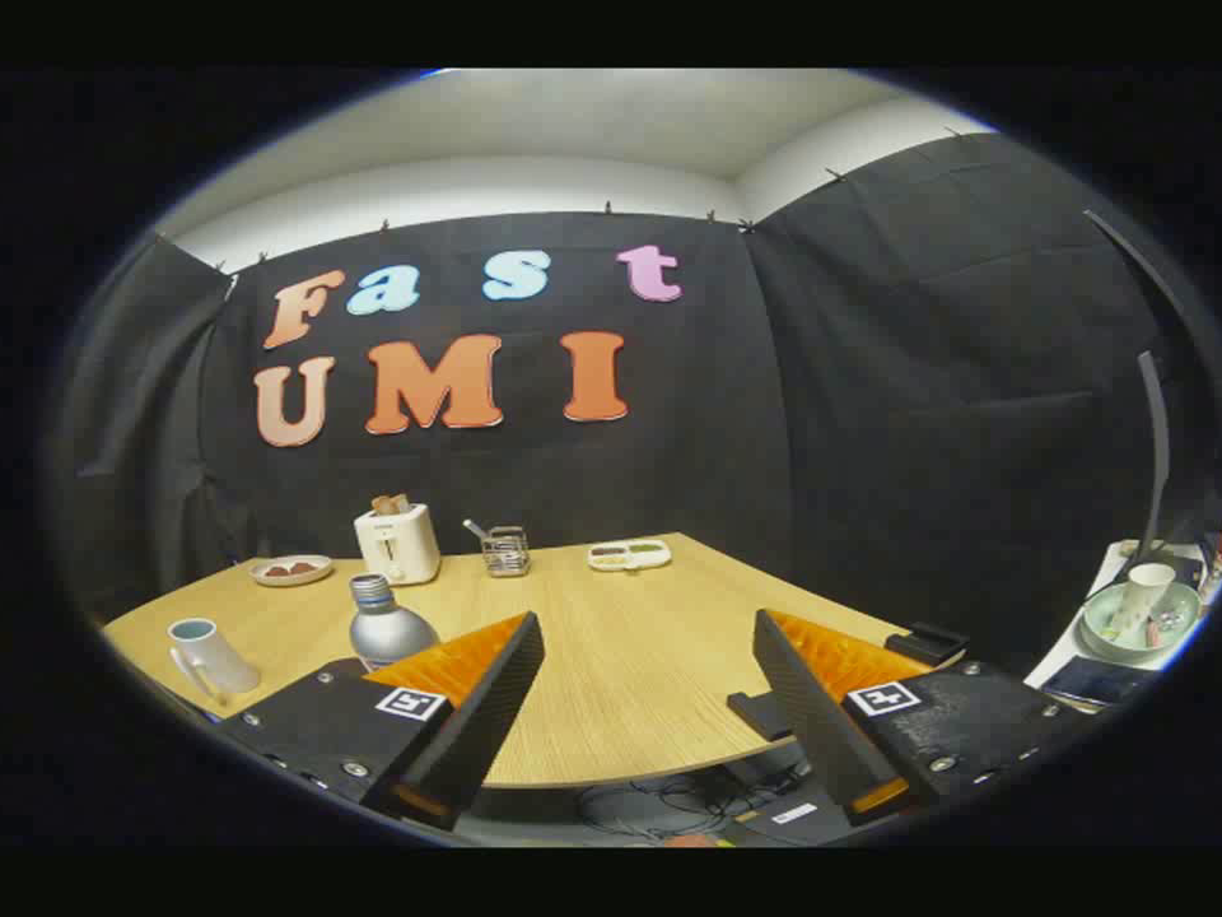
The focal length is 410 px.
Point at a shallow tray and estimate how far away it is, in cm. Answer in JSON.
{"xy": [630, 554], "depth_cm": 85.6}
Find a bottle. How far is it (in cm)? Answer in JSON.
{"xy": [388, 624], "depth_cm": 23.4}
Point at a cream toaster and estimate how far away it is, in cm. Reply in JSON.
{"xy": [397, 541], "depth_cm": 66.9}
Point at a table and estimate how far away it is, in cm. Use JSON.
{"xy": [624, 662], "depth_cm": 41.7}
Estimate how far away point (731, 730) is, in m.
0.271
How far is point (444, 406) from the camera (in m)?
0.975
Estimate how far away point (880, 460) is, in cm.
90.9
